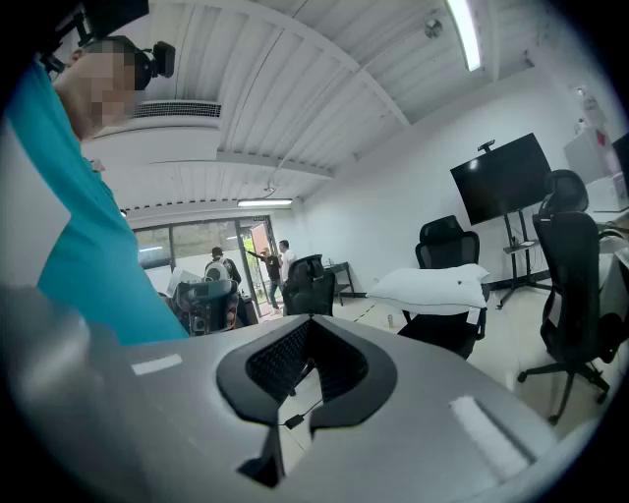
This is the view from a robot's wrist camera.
depth at the cushion at (431, 288)	2 ft.
distance camera to the spot at pixel (297, 282)	3 ft.
the spot at pixel (304, 244) depth (from camera)	13 ft.
farther item, the spot at pixel (444, 303) vs the spot at pixel (197, 188)	The spot at pixel (197, 188).
